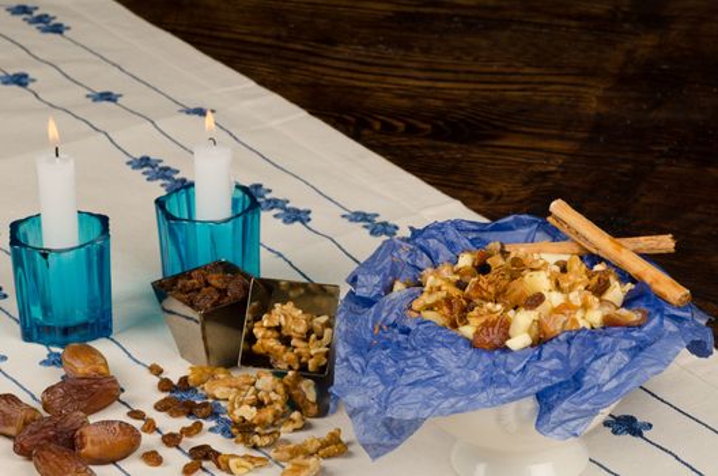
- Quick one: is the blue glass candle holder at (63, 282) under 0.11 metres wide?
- yes
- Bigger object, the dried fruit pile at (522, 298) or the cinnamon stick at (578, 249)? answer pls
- the dried fruit pile
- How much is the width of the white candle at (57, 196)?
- 0.02 metres
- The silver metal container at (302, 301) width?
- 0.06 metres
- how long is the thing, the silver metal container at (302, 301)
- 0.08 metres
